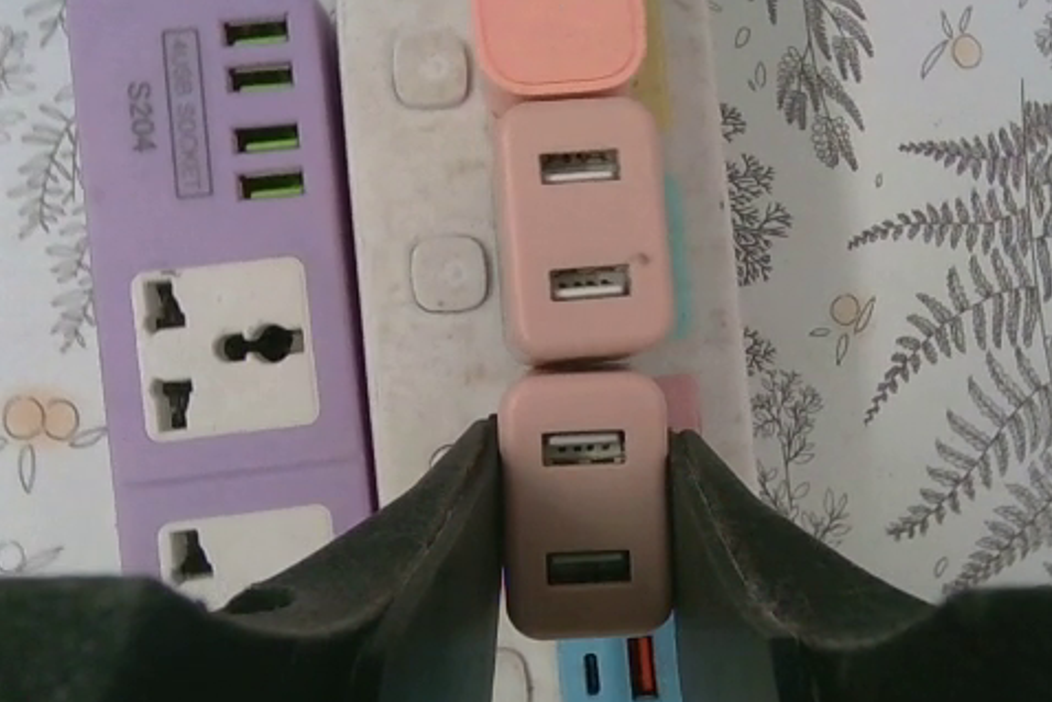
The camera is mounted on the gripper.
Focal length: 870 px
[request] Is the pink USB plug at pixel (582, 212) small enough across to fit between gripper fingers set to 0.01 m? (yes/no)
[reply] No
[request] The pink USB plug stays where it is. Does the white socket strip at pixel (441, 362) need to move up or down in the image to get there?
[reply] up
